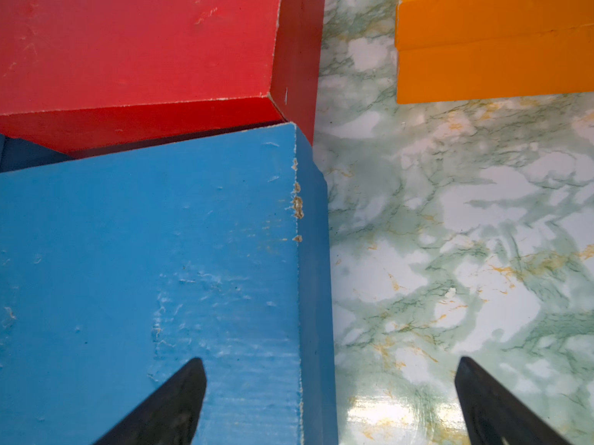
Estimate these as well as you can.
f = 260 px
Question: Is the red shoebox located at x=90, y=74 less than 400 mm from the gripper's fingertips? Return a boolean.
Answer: true

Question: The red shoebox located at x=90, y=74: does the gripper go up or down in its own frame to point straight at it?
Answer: up

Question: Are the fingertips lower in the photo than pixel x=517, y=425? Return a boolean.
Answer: false

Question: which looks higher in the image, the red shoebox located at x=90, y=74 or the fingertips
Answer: the red shoebox located at x=90, y=74

